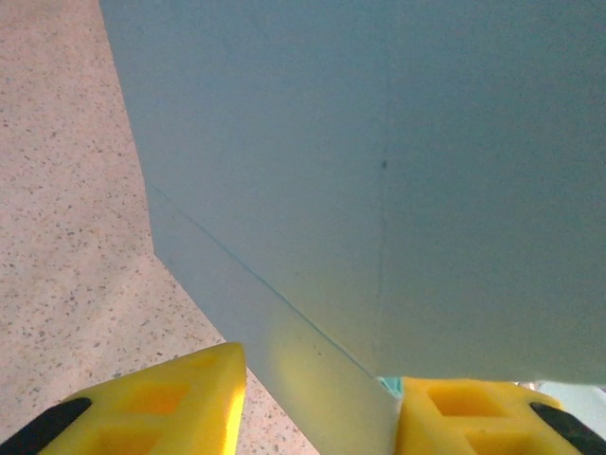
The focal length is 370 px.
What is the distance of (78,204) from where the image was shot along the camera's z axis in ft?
1.033

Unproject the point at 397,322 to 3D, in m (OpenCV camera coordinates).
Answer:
(0.015, 0.016, 0.060)

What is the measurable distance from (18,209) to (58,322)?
4.20 inches

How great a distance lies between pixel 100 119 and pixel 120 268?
184mm

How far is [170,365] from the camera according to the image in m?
0.077

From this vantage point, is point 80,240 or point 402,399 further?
point 80,240

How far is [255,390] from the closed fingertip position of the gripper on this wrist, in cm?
20.3

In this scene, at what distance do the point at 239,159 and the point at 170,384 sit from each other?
0.049 metres

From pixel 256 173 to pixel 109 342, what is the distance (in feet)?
0.778

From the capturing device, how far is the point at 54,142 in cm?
34.6

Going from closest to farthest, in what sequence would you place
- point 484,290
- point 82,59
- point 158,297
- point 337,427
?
point 484,290
point 337,427
point 158,297
point 82,59

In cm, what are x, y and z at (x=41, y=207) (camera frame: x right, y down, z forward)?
(-21.6, -1.6, 30.2)

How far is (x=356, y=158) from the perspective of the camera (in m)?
0.055

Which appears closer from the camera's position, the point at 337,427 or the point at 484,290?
the point at 484,290

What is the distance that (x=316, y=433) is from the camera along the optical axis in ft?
0.355

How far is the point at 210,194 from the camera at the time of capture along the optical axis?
10.4 cm

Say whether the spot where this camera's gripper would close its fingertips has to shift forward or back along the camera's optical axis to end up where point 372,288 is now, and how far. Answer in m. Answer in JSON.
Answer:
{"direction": "back", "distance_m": 0.033}

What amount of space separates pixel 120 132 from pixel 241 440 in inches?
12.47

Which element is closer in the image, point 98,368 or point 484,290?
point 484,290

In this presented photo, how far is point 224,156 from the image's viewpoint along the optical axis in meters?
0.089

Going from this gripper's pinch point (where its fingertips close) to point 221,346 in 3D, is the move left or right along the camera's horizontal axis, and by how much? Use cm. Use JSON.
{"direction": "left", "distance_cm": 2.1}

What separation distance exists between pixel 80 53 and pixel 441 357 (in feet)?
1.736

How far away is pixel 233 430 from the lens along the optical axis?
0.271 ft

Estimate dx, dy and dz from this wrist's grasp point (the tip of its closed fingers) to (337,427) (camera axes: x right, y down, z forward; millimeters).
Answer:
(8, 17, 0)

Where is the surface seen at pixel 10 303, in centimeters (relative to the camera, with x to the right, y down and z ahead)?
(-20.1, 5.3, 25.1)

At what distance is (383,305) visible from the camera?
6.0 centimetres

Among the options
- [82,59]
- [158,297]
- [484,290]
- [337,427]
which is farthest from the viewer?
[82,59]
